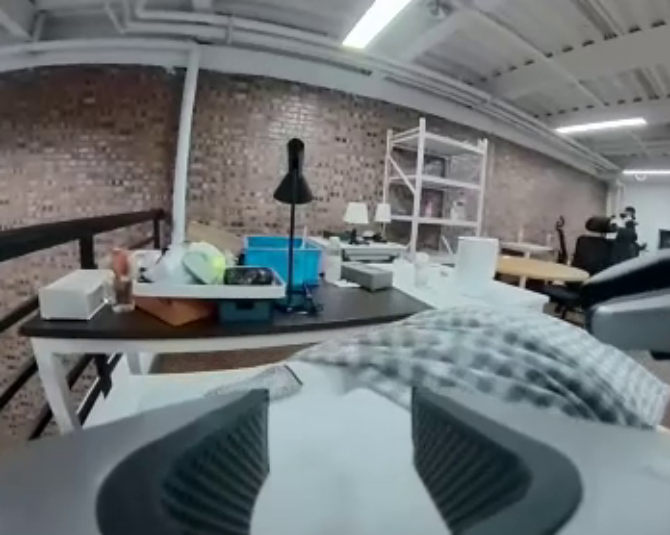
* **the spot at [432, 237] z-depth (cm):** 355
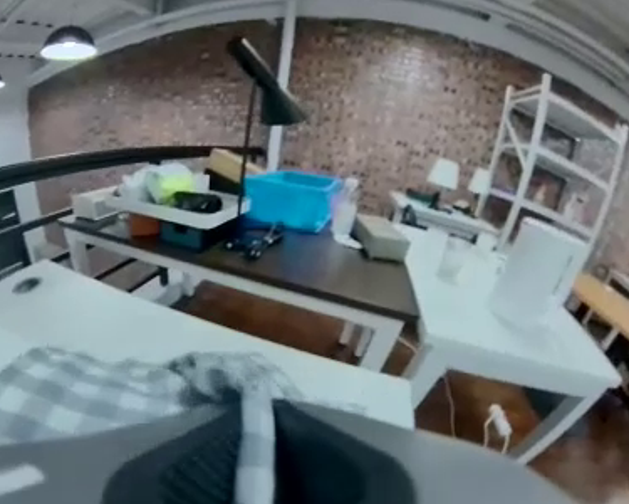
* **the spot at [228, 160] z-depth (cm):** 96
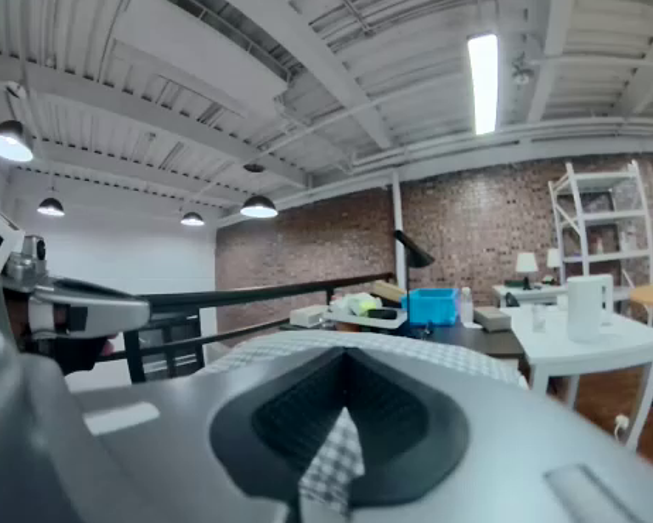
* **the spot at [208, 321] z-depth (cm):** 628
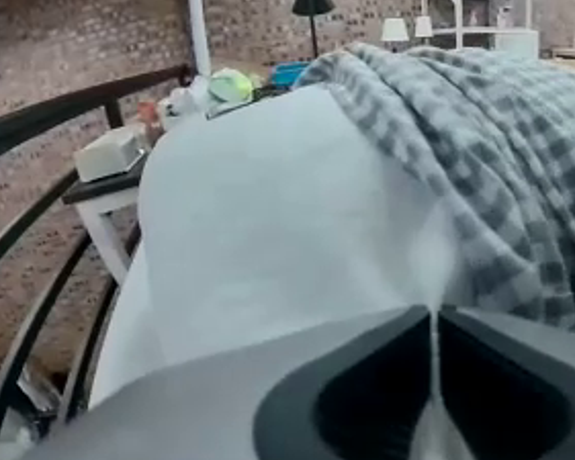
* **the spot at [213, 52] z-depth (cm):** 258
